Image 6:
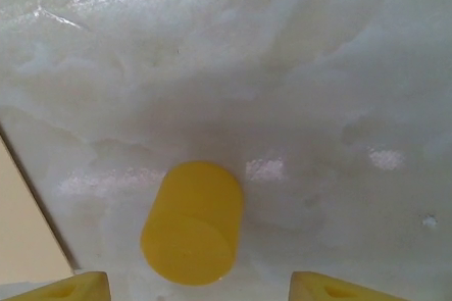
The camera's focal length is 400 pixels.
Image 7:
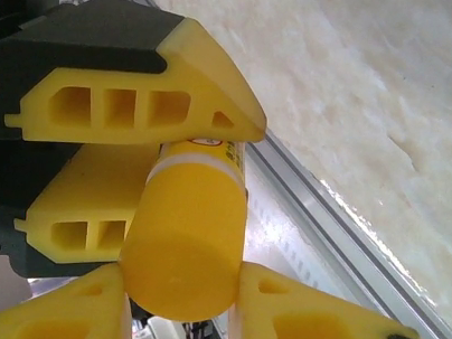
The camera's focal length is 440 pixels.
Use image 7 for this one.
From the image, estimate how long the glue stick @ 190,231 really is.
4.1 cm
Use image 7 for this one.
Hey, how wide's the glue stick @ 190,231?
2.3 cm
